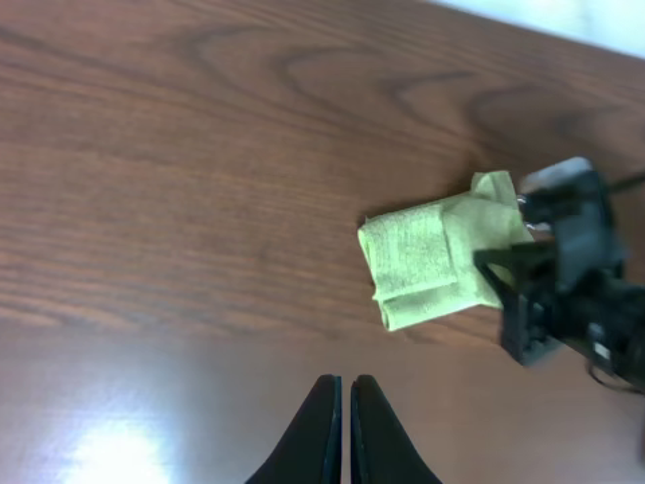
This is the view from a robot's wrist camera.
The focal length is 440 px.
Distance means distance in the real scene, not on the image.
What's the length of the vector from the point at (323, 371) to the point at (367, 218)? Answer in a sentence. The segment joining the point at (323, 371) and the point at (367, 218) has a length of 151 millimetres.
Distance of the point at (320, 371) from the lens? Answer in a sentence. From the viewpoint of this photo, the point at (320, 371) is 406 millimetres away.
Compute the depth of the point at (61, 254) in camera coordinates. Answer in a sentence. Along the camera's viewing axis, the point at (61, 254) is 368 millimetres out.
Depth estimate for the point at (479, 131), please. Answer in a sentence. The camera is separated from the point at (479, 131) by 460 millimetres.
Camera distance of the point at (323, 371)? Answer in a sentence. In camera coordinates, the point at (323, 371) has a depth of 407 millimetres.
How far from the camera would you say the point at (367, 218) is? Answer in a sentence. The point at (367, 218) lies at roughly 426 millimetres from the camera.
